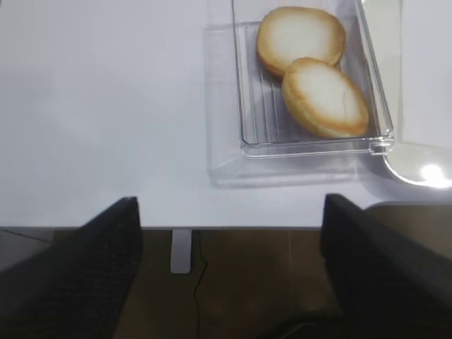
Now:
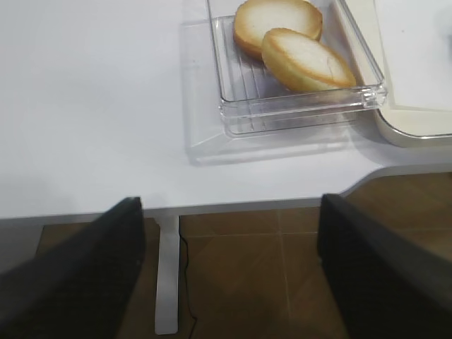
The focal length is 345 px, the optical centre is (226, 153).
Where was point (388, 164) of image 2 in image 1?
[387, 200]
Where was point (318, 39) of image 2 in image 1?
[337, 64]
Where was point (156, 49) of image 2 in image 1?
[181, 59]
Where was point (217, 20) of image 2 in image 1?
[241, 27]
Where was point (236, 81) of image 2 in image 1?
[256, 102]
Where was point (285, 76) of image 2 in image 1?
[302, 120]
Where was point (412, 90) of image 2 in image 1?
[421, 123]
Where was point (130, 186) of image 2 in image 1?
[159, 203]
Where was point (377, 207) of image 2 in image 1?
hidden
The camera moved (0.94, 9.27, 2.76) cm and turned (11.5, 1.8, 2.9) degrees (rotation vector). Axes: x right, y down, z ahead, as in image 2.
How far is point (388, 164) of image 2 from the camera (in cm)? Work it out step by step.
Same point in image 1: (387, 200)
Lens distortion: small
With the camera's turn undone = (387, 200) rotated by (-11.5, -1.8, -2.9) degrees = (385, 264)
Shift in y = 264 - 164 = 100 px
Pixels from centre = 264 - 153 = 111 px
Depth = (focal length * move down - pixels from centre * move ahead) / shift = (345 * 9.27 - 111 * 2.76) / 100 = (3198.15 - 306.36) / 100 = 2891.79 / 100 = 28.9 cm
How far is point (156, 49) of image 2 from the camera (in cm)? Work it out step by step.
Same point in image 1: (181, 59)
Lens distortion: small
With the camera's turn undone = (181, 59) rotated by (-11.5, -1.8, -2.9) degrees = (169, 133)
Shift in y = 133 - 49 = 84 px
Pixels from centre = 133 - 153 = -20 px
Depth = (focal length * move down - pixels from centre * move ahead) / shift = (345 * 9.27 - (-20) * 2.76) / 84 = (3198.15 - (-55.2)) / 84 = 3253.35 / 84 = 38.7 cm
